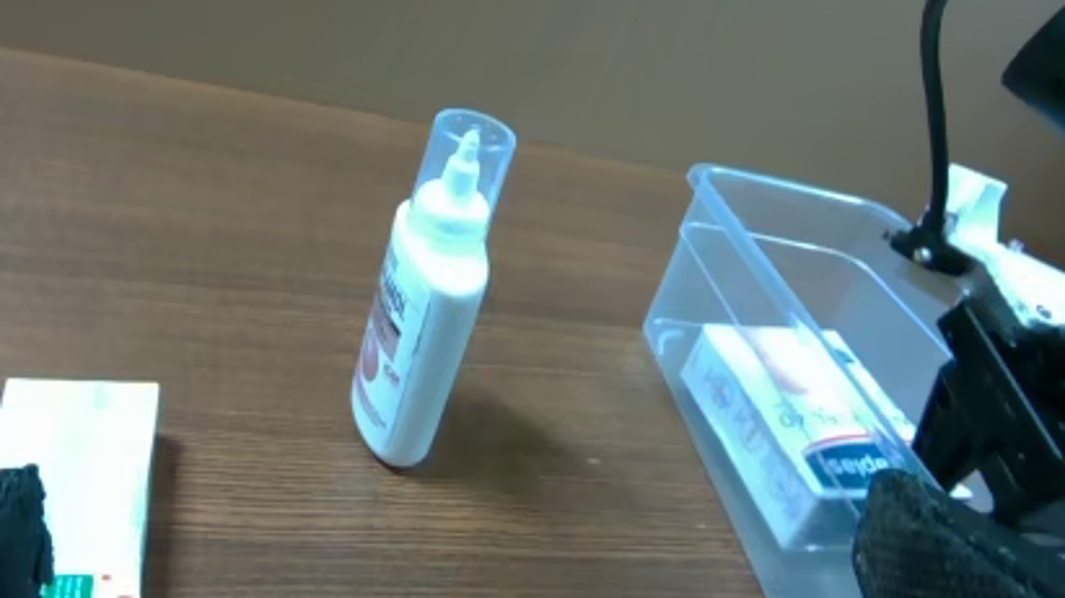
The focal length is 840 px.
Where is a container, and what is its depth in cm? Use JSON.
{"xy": [799, 249], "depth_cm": 46.4}
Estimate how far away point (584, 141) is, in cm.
65.4
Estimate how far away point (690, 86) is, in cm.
64.1
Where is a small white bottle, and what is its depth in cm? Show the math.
Pixel: (436, 273)
Opposite edges: (382, 275), (480, 301)
Span in the image = sqrt((480 - 382)**2 + (301 - 275)**2) = 101 px
Physical span ~ 3.7 cm
Depth = focal length * physical span / span in the image = 840 * 3.7 / 101 = 30.8 cm
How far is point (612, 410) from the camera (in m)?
0.400
